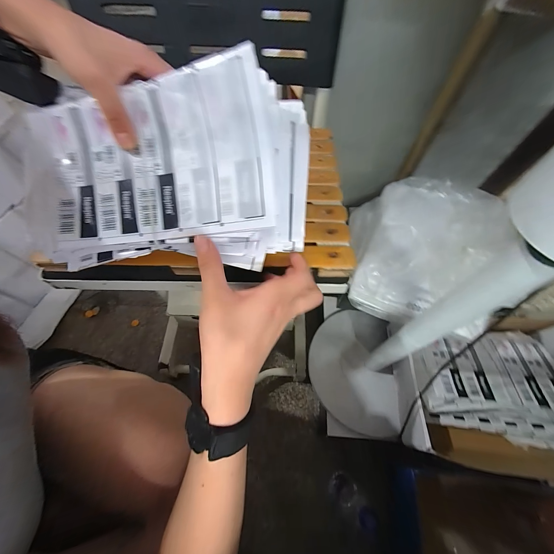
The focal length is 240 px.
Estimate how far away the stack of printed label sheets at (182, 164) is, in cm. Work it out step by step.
Edges: (26, 155), (309, 155)
Actual size ≈ 29.6 cm
Size in pixels = 309 − 26 = 283 px
Distance = focal length × actual size ÷ size in pixels = 240 × 29.6 ÷ 283 = 25.1 cm
